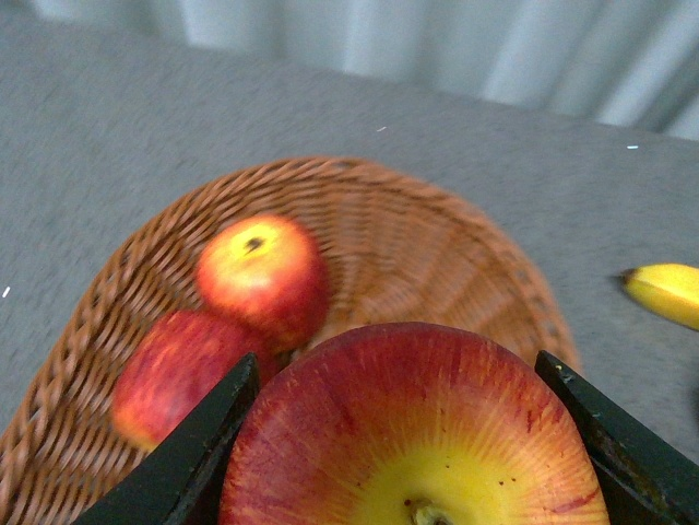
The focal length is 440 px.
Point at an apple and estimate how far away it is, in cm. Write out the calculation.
Position in the image: (418, 423)
Edges: (244, 423), (573, 423)
Size in the image = 573 - 244 = 329 px
Actual size ≈ 5.5 cm
Depth = focal length * actual size / size in the image = 440 * 5.5 / 329 = 7.4 cm
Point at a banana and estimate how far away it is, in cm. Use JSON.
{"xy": [666, 287], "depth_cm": 28.8}
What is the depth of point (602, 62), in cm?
40.8
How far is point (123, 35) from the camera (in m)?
0.426
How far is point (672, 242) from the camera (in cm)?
34.8
